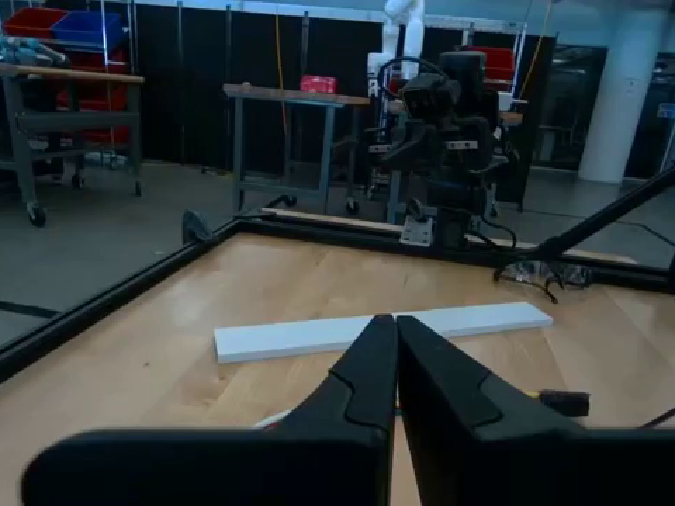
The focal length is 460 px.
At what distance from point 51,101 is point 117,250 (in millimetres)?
1756

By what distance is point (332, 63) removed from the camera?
3.858 metres

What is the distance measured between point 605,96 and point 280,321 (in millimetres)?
5361

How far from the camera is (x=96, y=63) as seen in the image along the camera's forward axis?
4.058 metres

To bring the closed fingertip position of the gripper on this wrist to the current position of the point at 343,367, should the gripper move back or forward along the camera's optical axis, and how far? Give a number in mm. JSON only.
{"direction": "back", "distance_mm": 31}

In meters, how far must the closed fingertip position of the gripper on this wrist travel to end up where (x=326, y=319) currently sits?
0.395

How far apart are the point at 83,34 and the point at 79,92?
617mm

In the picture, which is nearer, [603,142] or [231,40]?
[231,40]

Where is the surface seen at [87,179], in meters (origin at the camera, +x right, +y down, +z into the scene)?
(-2.205, -0.654, 4.112)

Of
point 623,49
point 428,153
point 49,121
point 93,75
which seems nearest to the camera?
point 428,153

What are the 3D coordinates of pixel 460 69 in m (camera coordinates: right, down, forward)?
(0.166, -0.246, 0.605)

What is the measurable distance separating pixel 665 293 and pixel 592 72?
196.74 inches

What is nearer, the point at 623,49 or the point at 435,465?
the point at 435,465

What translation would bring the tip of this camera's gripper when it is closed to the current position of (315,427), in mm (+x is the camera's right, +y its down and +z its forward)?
(-17, 2, -51)

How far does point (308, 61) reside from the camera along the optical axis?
153.38 inches

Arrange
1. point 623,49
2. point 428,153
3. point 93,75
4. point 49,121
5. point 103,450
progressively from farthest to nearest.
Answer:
point 623,49, point 93,75, point 49,121, point 428,153, point 103,450

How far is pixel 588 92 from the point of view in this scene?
4759mm

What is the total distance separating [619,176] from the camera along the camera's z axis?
4.797 m

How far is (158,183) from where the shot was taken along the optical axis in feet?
13.653

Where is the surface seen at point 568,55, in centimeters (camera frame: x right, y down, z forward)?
(244.7, -208.9, 470.0)

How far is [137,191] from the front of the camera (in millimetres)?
3785

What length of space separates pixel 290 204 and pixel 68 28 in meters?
2.503

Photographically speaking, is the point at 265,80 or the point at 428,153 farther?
the point at 265,80

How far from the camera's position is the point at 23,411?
34.0 cm

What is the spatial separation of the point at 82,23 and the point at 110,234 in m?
2.297

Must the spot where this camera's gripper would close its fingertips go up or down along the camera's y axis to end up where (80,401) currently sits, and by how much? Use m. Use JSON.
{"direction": "down", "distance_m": 0.094}

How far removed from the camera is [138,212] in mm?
3287
